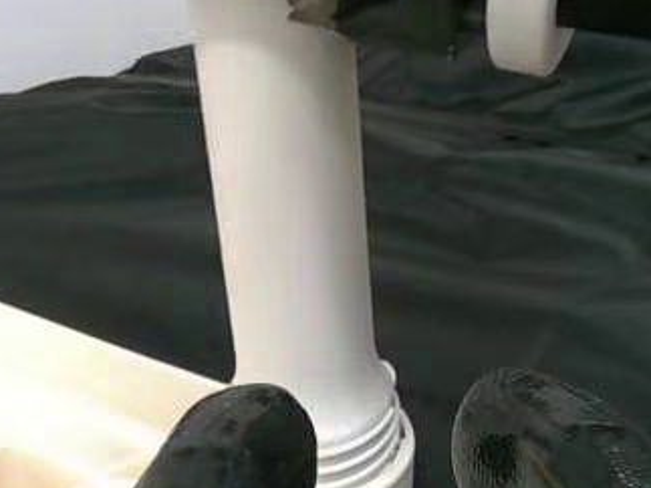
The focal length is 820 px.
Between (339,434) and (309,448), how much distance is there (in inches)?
5.88

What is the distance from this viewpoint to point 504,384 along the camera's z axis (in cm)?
9.4

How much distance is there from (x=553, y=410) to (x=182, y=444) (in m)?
0.037

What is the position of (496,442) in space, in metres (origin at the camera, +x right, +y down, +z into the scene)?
(0.019, 0.022, 0.090)

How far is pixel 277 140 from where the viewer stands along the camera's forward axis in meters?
0.189

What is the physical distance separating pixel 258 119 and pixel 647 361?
23.1 centimetres

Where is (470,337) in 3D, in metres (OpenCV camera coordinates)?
(0.066, 0.043, 0.373)

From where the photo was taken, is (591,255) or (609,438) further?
(591,255)

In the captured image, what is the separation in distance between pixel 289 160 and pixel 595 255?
11.10 inches

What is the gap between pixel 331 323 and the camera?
21.7 centimetres

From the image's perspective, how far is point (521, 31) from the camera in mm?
137

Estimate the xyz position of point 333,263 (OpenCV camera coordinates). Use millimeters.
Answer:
(2, 5, 209)

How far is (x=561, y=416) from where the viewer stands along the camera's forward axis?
80mm

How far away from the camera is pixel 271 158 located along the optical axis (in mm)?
191

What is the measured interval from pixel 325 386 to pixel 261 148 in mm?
72

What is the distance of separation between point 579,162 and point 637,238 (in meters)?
0.100

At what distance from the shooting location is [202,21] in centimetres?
18.0

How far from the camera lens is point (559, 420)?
80 millimetres

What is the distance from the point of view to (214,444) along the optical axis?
0.075 meters
